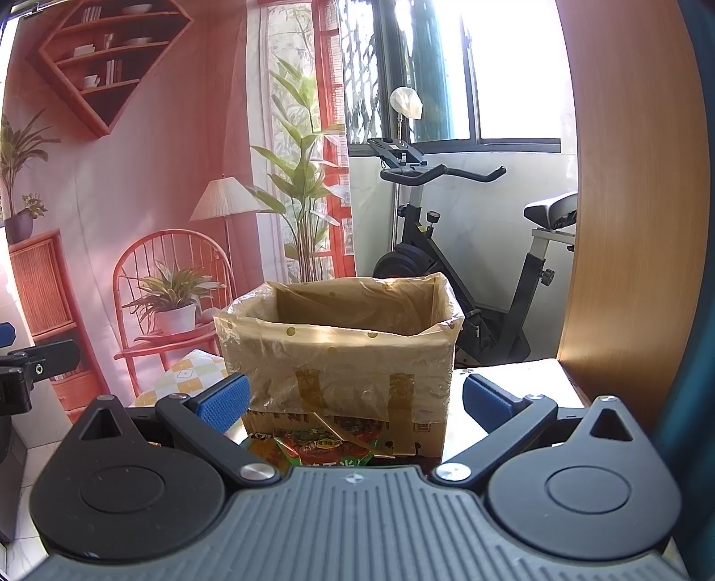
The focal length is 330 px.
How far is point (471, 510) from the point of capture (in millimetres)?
45

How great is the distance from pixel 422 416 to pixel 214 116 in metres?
0.979

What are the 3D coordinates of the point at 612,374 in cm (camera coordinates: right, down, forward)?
(50.7, 15.7, 50.0)

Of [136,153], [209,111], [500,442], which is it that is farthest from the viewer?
[209,111]

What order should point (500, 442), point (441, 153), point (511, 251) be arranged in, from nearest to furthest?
1. point (500, 442)
2. point (511, 251)
3. point (441, 153)

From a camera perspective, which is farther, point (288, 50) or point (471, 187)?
point (471, 187)

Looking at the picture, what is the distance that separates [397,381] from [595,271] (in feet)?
1.504

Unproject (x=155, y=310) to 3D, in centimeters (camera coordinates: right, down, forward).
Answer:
(-61.5, 4.8, 89.4)

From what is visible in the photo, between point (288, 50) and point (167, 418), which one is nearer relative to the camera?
point (167, 418)

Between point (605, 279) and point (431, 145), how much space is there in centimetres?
131.7

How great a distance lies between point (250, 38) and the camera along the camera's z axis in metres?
0.816

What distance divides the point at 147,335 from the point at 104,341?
0.151 metres

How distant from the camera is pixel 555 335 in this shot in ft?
3.644

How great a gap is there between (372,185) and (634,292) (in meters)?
1.373

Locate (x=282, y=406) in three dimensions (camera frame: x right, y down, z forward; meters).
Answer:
(-0.093, 0.142, 0.404)

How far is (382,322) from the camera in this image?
53.8 centimetres

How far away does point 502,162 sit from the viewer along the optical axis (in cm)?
117.4

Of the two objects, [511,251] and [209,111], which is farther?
[511,251]

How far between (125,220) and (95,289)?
0.223 meters

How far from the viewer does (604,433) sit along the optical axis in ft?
0.219

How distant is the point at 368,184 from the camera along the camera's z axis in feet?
5.302

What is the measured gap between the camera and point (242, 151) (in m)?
0.935

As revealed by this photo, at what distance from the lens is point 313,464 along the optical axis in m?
0.326
